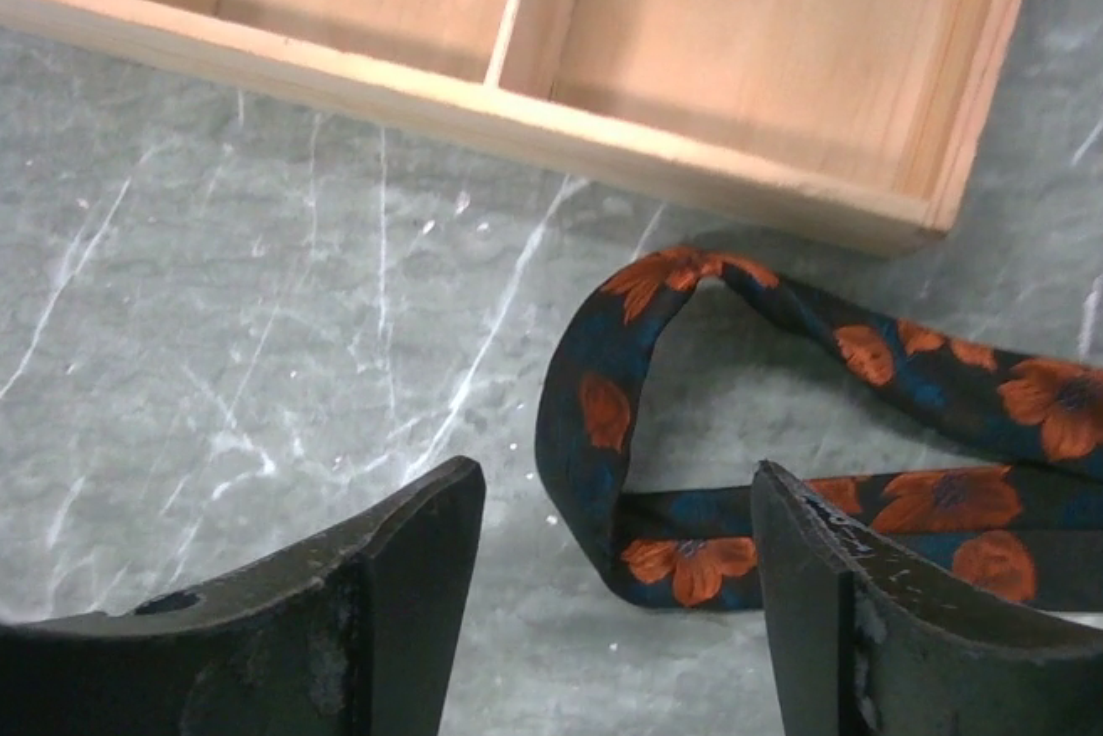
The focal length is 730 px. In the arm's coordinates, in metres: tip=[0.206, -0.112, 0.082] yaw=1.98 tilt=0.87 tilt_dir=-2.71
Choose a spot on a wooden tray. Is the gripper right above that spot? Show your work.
Wooden tray: at (776, 103)
Where the gripper would land: (625, 450)
Gap right in the image ≈ 0.042 m
Gap up in the image ≈ 0.101 m
Image right, in the arm's axes = (cos(yaw), sin(yaw)) = (cos(1.98), sin(1.98)) = (-0.398, 0.917)
Image up, in the arm's axes = (-sin(yaw), cos(yaw)) = (-0.917, -0.398)
Move = gap right * image right + gap up * image up = 0.042 * (-0.398, 0.917) + 0.101 * (-0.917, -0.398) = (-0.109, -0.002) m
New position = tip + move = (0.206, -0.112) + (-0.109, -0.002) = (0.097, -0.114) m
Length of the move = sqrt((-0.109)^2 + (-0.002)^2) = 0.109 m
Lined up (within 0.02 m)? 0.109 >= 0.02, so no
